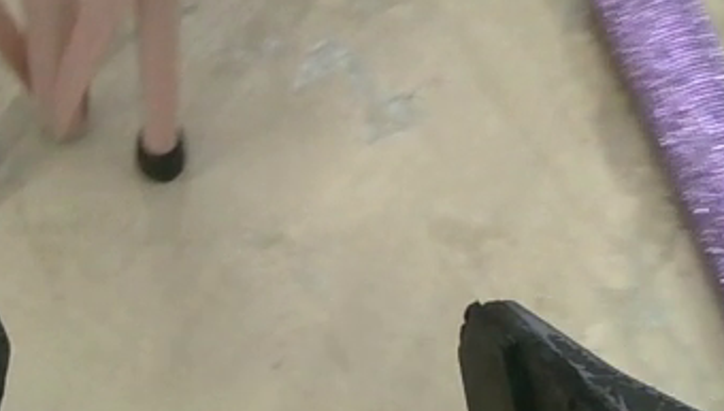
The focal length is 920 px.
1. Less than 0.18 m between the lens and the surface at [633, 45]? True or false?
False.
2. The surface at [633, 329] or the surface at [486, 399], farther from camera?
The surface at [633, 329] is further away.
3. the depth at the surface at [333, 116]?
Estimated at 0.388 m.
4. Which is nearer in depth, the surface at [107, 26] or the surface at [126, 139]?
The surface at [107, 26], by the look of it.
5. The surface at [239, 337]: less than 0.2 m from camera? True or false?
False.
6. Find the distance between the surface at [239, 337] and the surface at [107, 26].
I'd say 0.130 m.
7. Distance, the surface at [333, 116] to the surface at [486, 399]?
They're about 0.252 m apart.
